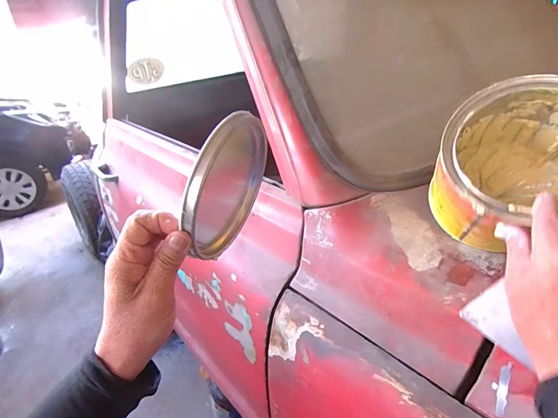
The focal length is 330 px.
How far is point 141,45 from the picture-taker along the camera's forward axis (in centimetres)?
129.4

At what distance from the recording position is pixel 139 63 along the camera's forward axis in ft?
4.389

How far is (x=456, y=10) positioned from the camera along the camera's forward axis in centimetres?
79.9

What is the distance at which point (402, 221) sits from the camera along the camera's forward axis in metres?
0.531

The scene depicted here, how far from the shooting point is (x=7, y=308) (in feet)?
6.473

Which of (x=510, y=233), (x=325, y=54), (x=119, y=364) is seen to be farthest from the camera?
(x=325, y=54)

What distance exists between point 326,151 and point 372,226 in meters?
0.148

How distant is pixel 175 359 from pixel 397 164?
1563 millimetres

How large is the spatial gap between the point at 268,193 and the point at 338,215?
0.150 m

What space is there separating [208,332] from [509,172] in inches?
29.35

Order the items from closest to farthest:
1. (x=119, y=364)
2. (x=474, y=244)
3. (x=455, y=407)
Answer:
(x=119, y=364)
(x=455, y=407)
(x=474, y=244)

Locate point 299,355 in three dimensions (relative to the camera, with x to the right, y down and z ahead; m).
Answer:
(0.030, 0.239, 0.544)

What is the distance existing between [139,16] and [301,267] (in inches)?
47.70

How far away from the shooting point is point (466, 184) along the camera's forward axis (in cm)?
37.0

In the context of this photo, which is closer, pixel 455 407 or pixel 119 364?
pixel 119 364

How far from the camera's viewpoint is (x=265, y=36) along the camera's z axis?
59.2 centimetres

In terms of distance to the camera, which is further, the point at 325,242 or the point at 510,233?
the point at 325,242

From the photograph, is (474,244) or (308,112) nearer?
(474,244)

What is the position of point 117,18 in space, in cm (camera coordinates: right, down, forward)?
(-58.3, -68.6, 113.0)

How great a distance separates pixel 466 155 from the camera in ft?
1.729

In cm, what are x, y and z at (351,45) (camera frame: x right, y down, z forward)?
(14.1, -32.3, 67.2)

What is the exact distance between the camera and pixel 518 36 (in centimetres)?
96.6

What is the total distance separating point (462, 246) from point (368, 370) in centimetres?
21.8
